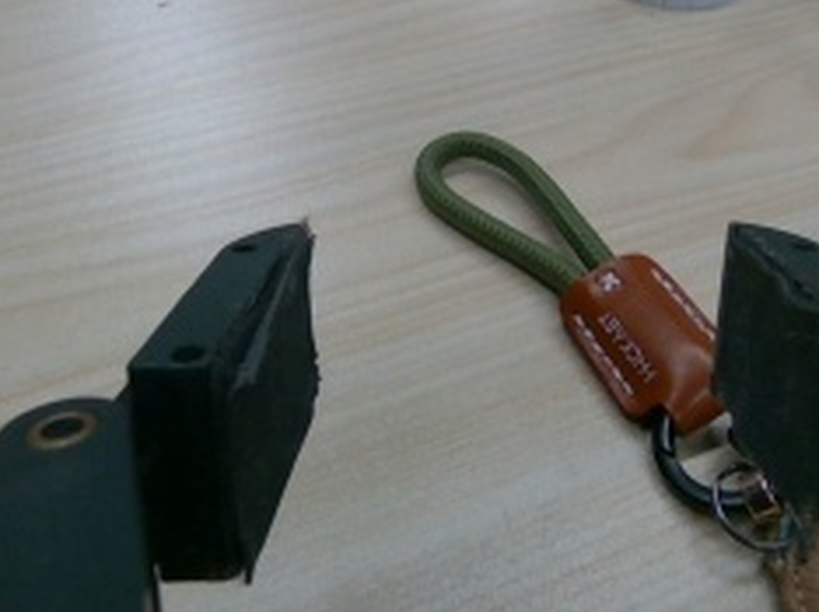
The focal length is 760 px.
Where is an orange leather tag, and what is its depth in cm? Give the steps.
Position in the image: (635, 323)
Endpoints: (599, 270), (705, 422)
Span in pixels = √((705 − 599)² + (422 − 270)²) = 185 px
True span ≈ 3.8 cm
Depth = focal length × true span / span in pixels = 760 × 3.8 / 185 = 15.6 cm
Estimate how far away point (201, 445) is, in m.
0.069
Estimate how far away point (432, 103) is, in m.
0.236
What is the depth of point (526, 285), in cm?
18.0
